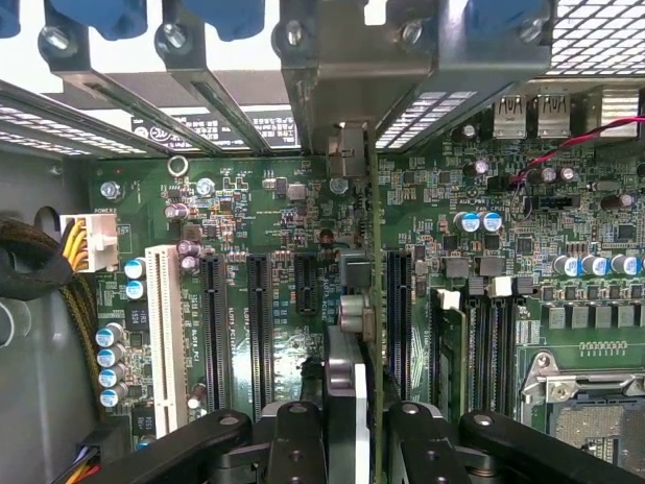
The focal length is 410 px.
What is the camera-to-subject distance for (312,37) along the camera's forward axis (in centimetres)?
7.1

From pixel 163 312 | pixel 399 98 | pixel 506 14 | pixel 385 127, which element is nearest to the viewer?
pixel 506 14

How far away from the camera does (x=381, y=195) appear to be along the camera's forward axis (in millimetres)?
181

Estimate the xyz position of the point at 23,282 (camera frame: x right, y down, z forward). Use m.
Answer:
(-0.093, 0.012, 0.126)

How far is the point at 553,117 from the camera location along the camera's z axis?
16.3 centimetres

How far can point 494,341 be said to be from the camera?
18.4 centimetres

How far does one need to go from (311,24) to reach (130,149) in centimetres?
11.1

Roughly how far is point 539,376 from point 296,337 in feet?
0.369

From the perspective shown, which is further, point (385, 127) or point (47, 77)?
point (385, 127)

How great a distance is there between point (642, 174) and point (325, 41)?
0.177 metres

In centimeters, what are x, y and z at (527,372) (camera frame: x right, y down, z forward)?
(9.4, 6.0, 18.7)

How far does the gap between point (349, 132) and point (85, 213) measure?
13.1 centimetres

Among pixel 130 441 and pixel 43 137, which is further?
pixel 130 441

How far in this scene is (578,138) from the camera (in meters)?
0.145

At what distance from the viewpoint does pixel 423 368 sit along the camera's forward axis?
18.6 centimetres

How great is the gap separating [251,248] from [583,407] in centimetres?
16.9

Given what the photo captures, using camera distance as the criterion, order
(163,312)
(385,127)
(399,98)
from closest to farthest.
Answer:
1. (399,98)
2. (385,127)
3. (163,312)

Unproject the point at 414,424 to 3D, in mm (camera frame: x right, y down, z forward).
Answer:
(22, 43, 96)

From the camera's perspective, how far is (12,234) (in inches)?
5.24

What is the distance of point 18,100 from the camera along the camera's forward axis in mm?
89

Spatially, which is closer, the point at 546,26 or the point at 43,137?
the point at 546,26

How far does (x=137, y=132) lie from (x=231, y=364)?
0.106 m

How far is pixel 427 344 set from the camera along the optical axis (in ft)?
0.607
